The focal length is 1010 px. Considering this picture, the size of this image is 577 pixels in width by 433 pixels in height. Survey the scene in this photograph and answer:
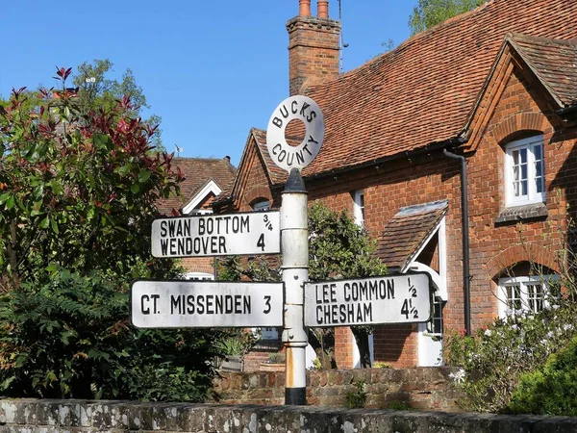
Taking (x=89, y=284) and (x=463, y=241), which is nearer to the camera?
(x=89, y=284)

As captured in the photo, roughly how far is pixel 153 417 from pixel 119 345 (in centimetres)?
240

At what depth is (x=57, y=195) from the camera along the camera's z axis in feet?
34.3

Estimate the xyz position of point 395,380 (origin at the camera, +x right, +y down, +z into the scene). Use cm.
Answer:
(143, 219, 1342)

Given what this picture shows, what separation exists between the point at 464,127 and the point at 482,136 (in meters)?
0.37

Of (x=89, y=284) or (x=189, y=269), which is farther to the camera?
(x=189, y=269)

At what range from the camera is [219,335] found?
33.7 ft

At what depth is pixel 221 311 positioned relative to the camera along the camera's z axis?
6320 mm

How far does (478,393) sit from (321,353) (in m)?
7.85

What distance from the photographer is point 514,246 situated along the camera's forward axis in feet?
59.2

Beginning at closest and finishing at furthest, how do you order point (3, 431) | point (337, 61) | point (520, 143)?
point (3, 431)
point (520, 143)
point (337, 61)

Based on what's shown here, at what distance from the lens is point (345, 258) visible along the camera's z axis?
1883 centimetres

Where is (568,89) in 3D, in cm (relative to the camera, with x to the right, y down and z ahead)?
(487, -220, 1748)

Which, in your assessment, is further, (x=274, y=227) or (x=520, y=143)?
(x=520, y=143)

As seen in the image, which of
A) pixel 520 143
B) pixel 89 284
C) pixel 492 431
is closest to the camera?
pixel 492 431

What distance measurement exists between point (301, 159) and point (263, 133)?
2151cm

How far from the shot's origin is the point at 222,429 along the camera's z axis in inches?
265

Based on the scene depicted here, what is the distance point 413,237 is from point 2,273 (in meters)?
10.5

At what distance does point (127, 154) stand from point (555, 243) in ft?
29.5

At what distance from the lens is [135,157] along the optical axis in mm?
10852

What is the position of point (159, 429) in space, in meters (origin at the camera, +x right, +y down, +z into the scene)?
(-0.91, 1.50, 7.09)

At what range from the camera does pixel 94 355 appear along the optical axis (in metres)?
8.90

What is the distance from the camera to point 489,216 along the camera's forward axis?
18797 mm
